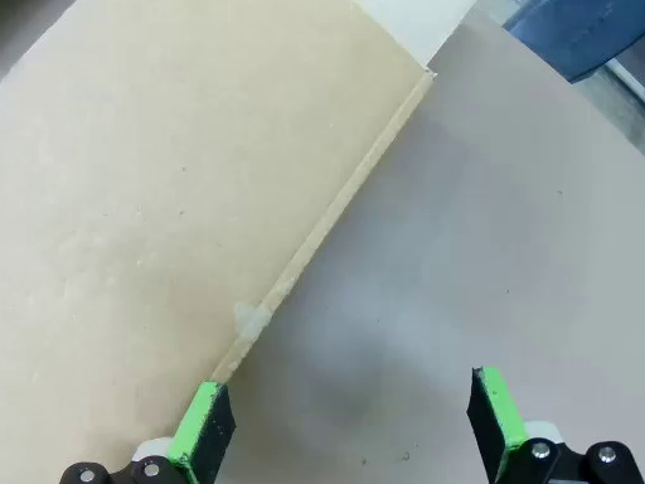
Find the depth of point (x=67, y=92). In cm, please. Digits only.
11.9

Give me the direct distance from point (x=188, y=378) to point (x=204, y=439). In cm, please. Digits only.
3.2

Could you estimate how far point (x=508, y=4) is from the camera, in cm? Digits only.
123.0

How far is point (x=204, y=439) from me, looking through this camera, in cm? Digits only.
10.9

